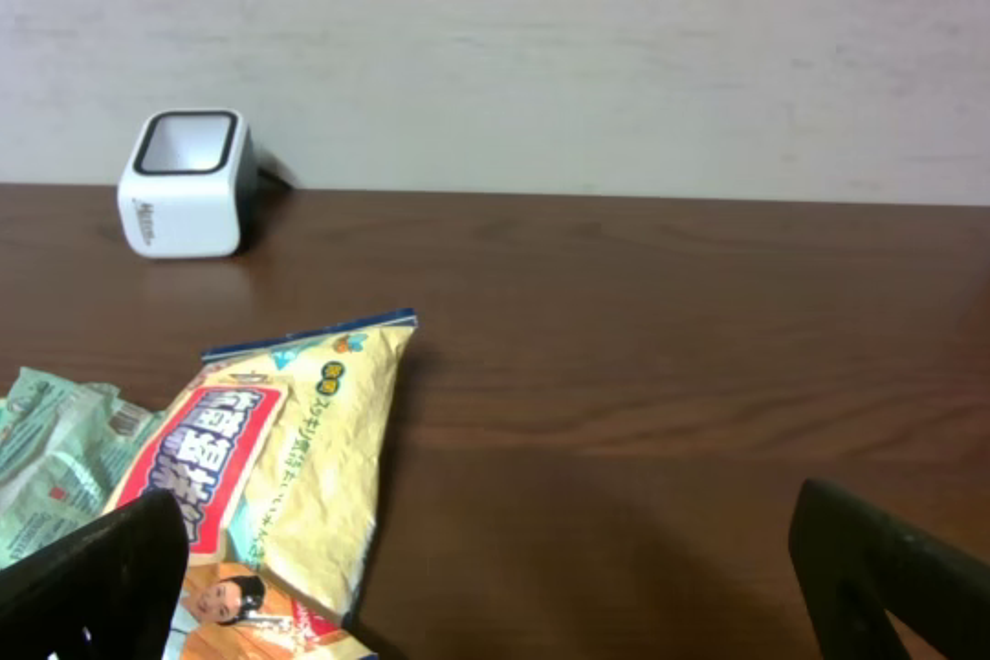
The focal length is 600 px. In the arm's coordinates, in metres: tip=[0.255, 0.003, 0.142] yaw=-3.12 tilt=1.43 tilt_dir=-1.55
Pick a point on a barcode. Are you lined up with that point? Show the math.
Barcode: at (127, 420)
Spot straight below the gripper: below the picture
Gap right in the picture ~ -0.175 m
Gap up in the picture ~ 0.160 m
Picture right, in the arm's axes = (cos(yaw), sin(yaw)) = (cos(-3.12), sin(-3.12)) = (-1.000, -0.022)
Picture up, in the arm's axes = (-sin(yaw), cos(yaw)) = (0.022, -1.000)
Move = gap right * picture right + gap up * picture up = -0.175 * (-1.000, -0.022) + 0.160 * (0.022, -1.000) = (0.179, -0.156) m
Target = tip + move = (0.255, 0.003) + (0.179, -0.156) = (0.434, -0.153) m
Distance to move = sqrt(0.179**2 + (-0.156)**2) = 0.237 m
Lined up (within 0.02 m)? 0.237 >= 0.02, so no
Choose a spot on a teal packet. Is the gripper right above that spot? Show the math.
Teal packet: at (33, 492)
Spot straight below the gripper: below the picture
Gap right in the picture ~ -0.180 m
Gap up in the picture ~ 0.102 m
Picture right, in the arm's axes = (cos(yaw), sin(yaw)) = (cos(-3.12), sin(-3.12)) = (-1.000, -0.022)
Picture up, in the arm's axes = (-sin(yaw), cos(yaw)) = (0.022, -1.000)
Move = gap right * picture right + gap up * picture up = -0.180 * (-1.000, -0.022) + 0.102 * (0.022, -1.000) = (0.182, -0.098) m
Target = tip + move = (0.255, 0.003) + (0.182, -0.098) = (0.437, -0.095) m
Distance to move = sqrt(0.182**2 + (-0.098)**2) = 0.207 m
Lined up (within 0.02 m)? 0.207 >= 0.02, so no
